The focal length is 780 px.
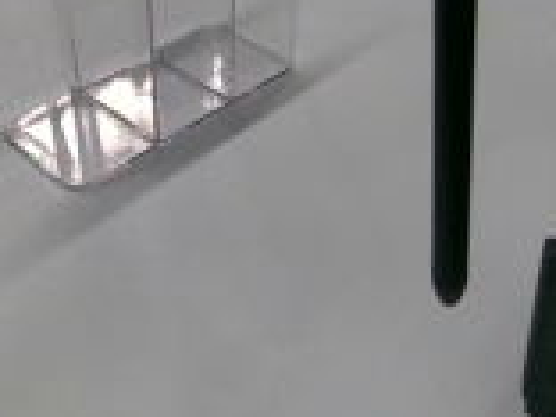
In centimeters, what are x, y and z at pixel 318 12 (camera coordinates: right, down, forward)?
(1.9, -9.8, 39.8)

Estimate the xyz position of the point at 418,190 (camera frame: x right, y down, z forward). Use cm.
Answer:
(5.1, -0.6, 30.1)

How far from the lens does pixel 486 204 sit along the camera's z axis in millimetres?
297

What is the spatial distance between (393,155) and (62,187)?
0.13m

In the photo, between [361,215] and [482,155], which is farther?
[482,155]

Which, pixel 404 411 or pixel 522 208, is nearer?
pixel 404 411

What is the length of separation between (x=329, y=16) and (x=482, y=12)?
7.4 cm

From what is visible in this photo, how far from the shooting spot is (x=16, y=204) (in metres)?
0.29

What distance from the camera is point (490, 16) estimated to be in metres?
0.40

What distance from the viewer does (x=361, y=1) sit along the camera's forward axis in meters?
0.41

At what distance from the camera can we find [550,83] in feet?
1.17

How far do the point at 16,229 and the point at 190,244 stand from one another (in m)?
0.07

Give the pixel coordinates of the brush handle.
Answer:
(450, 80)

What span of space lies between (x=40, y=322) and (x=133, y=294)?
0.03 m

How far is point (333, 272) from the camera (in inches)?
10.56

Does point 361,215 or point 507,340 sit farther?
point 361,215

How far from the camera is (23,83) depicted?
0.902 ft

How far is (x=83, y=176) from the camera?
0.29 metres
